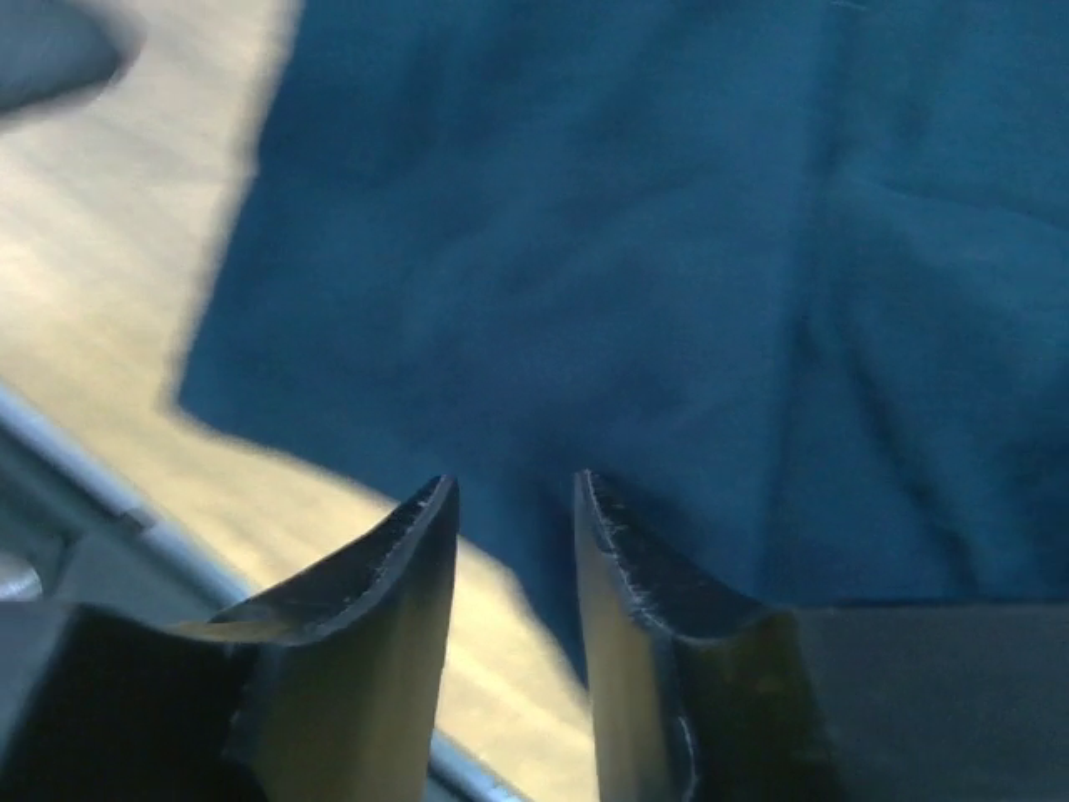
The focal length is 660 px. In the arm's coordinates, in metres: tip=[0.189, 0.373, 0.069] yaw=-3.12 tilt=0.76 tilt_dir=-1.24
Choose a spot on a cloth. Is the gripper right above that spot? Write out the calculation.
Cloth: at (725, 254)
Where the gripper would land: (561, 450)
Offset right in the image ≈ 0.044 m
Offset up in the image ≈ 0.052 m
Image right, in the arm's axes = (cos(yaw), sin(yaw)) = (cos(-3.12), sin(-3.12)) = (-1.000, -0.022)
Image up, in the arm's axes = (-sin(yaw), cos(yaw)) = (0.022, -1.000)
Move = offset right × image right + offset up × image up = 0.044 × (-1.000, -0.022) + 0.052 × (0.022, -1.000) = (-0.043, -0.053) m
Goal = tip + move = (0.189, 0.373) + (-0.043, -0.053) = (0.146, 0.320) m
Distance to move = √((-0.043)² + (-0.053)²) = 0.068 m
Lined up (within 0.02 m)? 0.068 ≥ 0.02, so no
